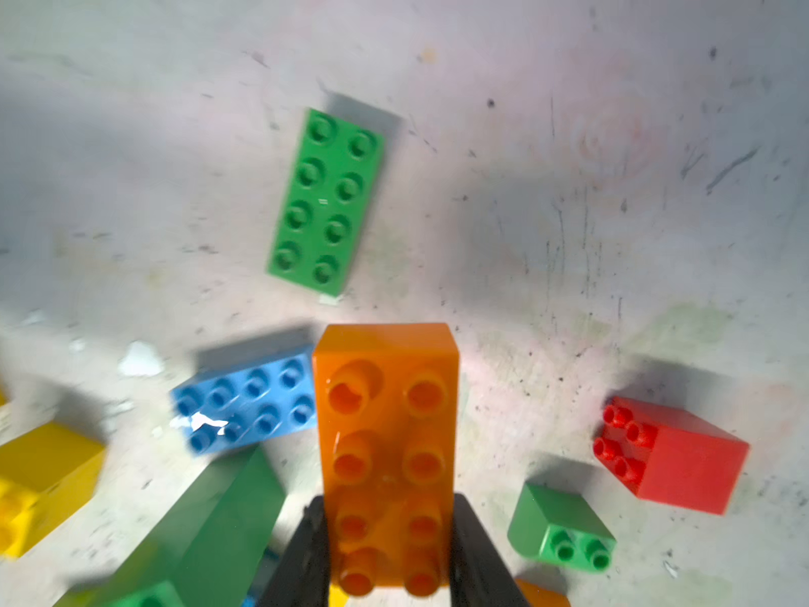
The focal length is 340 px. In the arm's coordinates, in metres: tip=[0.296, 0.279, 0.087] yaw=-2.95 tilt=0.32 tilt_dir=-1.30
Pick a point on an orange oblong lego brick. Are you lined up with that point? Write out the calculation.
Orange oblong lego brick: pixel (388, 451)
Spot straight below the gripper: (383, 509)
Gap right in the picture ≈ 0.001 m
Gap up in the picture ≈ 0.025 m
Picture right, in the arm's axes = (cos(yaw), sin(yaw)) = (cos(-2.95), sin(-2.95)) = (-0.982, -0.190)
Picture up, in the arm's axes = (-sin(yaw), cos(yaw)) = (0.190, -0.982)
Move = gap right × picture right + gap up × picture up = 0.001 × (-0.982, -0.190) + 0.025 × (0.190, -0.982) = (0.004, -0.025) m
Goal = tip + move = (0.296, 0.279) + (0.004, -0.025) = (0.300, 0.254) m
Length of the move = √(0.004² + (-0.025)²) = 0.025 m
Lined up (within 0.02 m)? 0.025 ≥ 0.02, so no
